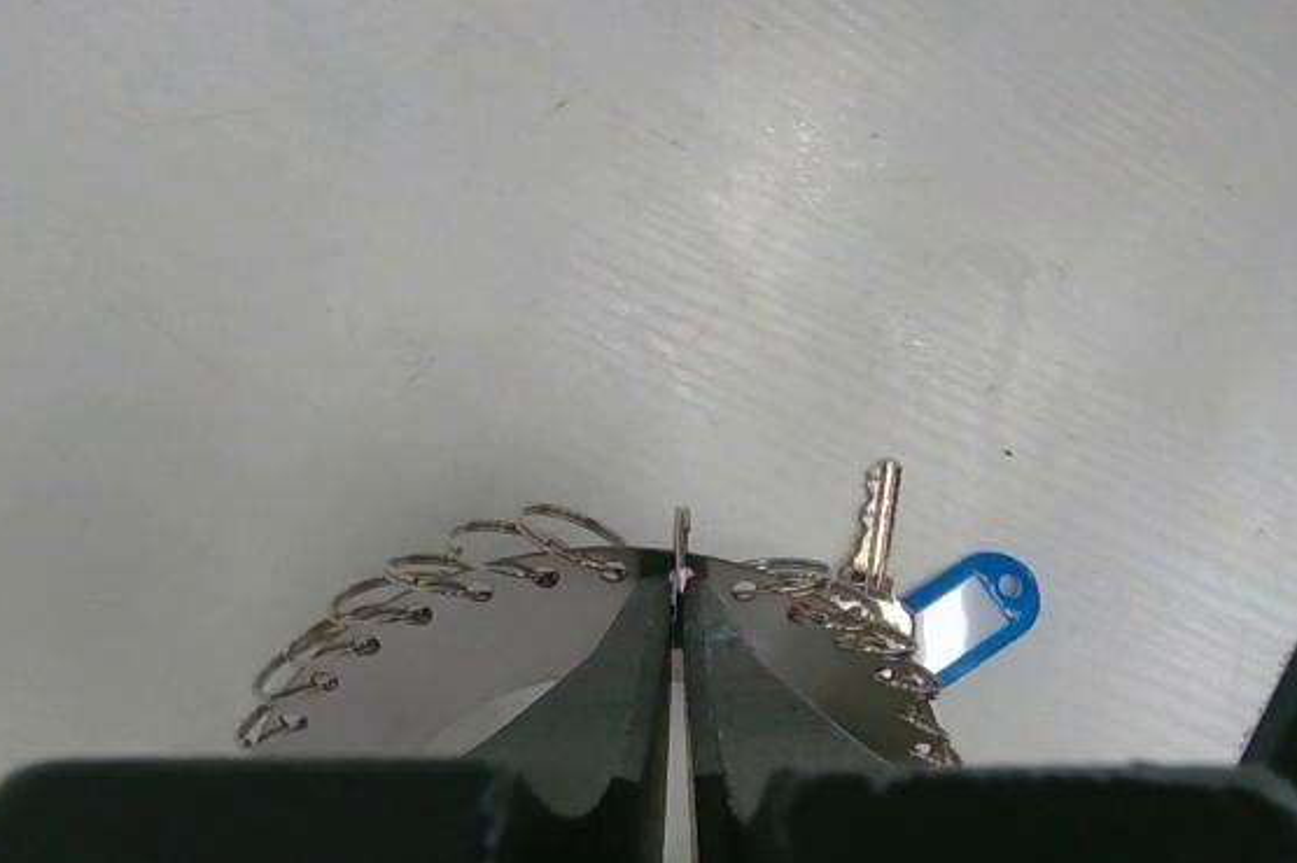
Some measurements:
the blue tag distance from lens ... 22 cm
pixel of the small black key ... No small black key in this image
